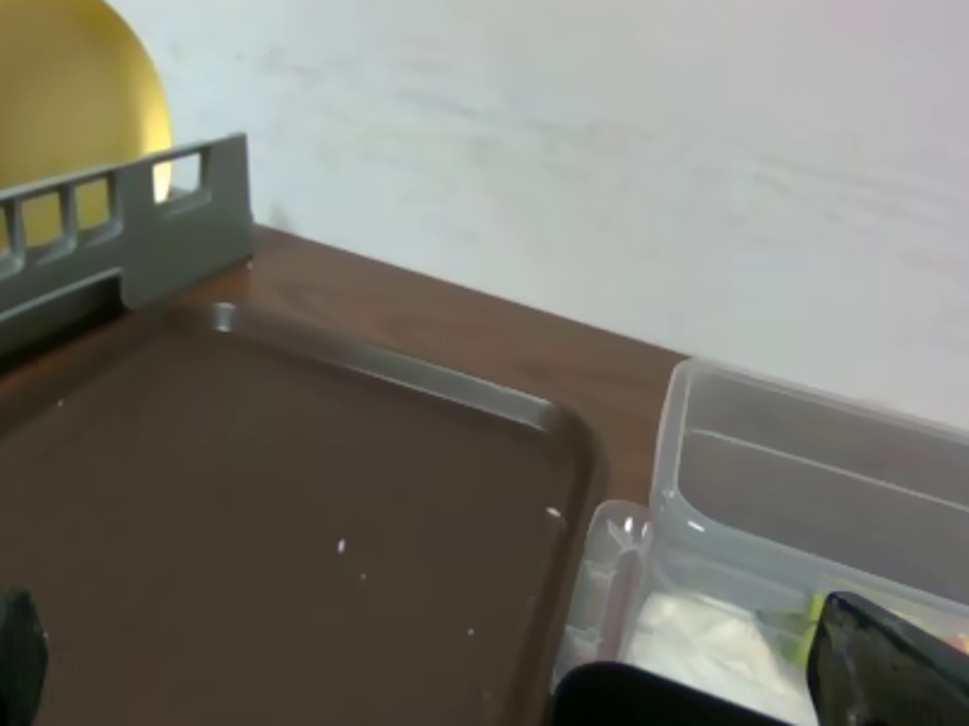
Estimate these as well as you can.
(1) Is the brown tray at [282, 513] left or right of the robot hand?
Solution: left
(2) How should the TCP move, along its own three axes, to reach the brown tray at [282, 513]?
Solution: left 0.066 meters / down 0.145 meters / forward 0.241 meters
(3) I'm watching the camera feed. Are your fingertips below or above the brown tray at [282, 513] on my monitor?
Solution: below
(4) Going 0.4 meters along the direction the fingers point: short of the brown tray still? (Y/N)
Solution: N
